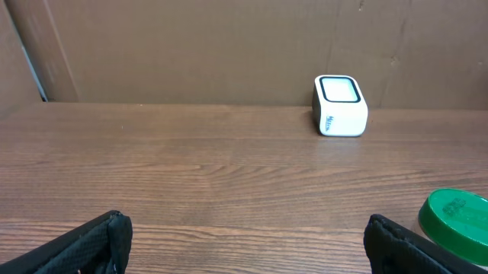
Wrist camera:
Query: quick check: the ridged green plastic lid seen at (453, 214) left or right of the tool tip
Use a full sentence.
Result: Relative to the gripper, the ridged green plastic lid seen at (453, 214) is on the right.
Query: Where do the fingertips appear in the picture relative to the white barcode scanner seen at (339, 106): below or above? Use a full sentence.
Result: The fingertips appear below the white barcode scanner seen at (339, 106) in the picture.
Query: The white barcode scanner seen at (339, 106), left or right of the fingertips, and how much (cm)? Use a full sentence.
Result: To line the gripper up with the white barcode scanner seen at (339, 106), it needs to move 18.1 cm right.
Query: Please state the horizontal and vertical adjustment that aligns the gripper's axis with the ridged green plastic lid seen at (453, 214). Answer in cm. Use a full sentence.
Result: To line the gripper up with the ridged green plastic lid seen at (453, 214) in its own frame, it should move 18.2 cm right and 8.1 cm down.
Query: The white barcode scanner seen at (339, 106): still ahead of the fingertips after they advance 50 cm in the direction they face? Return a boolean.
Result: False
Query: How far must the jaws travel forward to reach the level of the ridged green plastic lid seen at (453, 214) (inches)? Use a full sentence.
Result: Moving straight along its axis, the tool tip reaches the level of the ridged green plastic lid seen at (453, 214) after 3.6 in.
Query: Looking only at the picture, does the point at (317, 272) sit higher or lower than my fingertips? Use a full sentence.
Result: In the picture, the point at (317, 272) appears lower than the fingertips.
